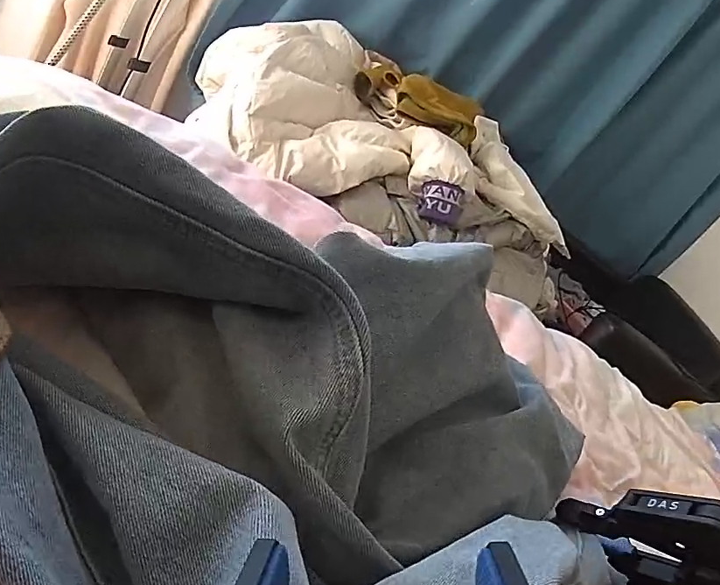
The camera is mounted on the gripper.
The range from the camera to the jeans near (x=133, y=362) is 23.1 centimeters.
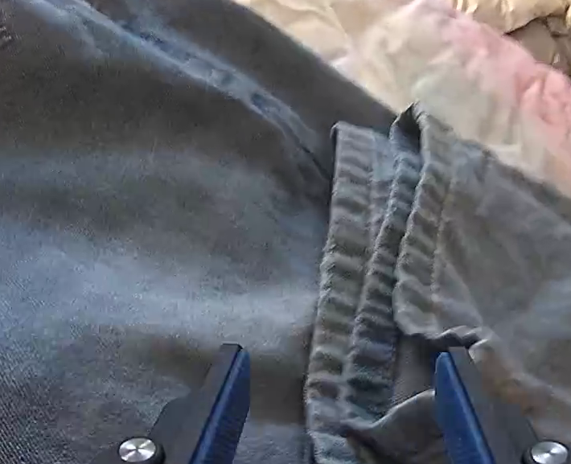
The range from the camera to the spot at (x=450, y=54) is 38.4 centimeters.
